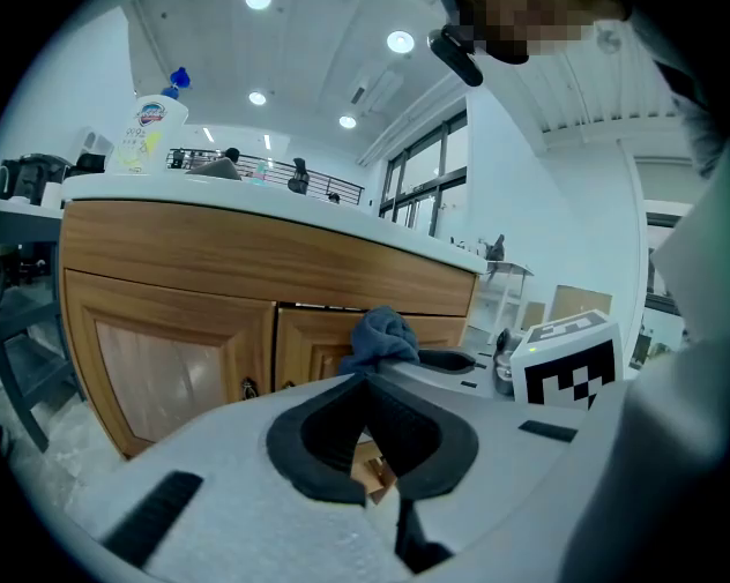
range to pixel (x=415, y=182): 405.2 centimetres
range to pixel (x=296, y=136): 450.6 centimetres
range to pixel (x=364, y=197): 597.0 centimetres
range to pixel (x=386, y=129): 397.8 centimetres
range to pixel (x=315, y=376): 17.3 centimetres
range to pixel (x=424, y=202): 376.2 centimetres
